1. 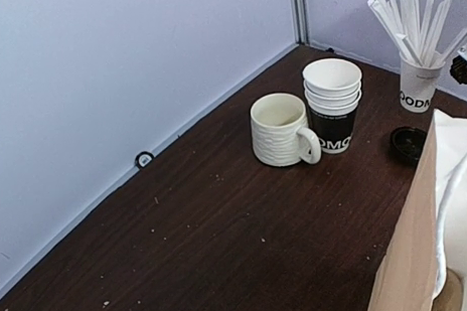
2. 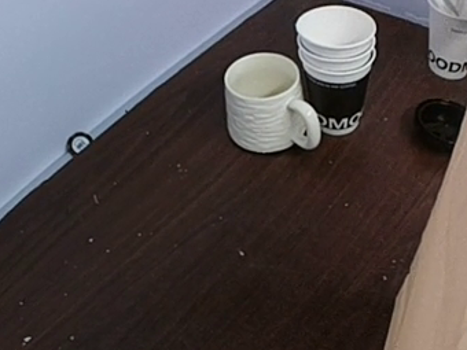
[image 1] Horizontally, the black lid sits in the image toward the right.
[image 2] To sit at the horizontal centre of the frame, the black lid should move left.
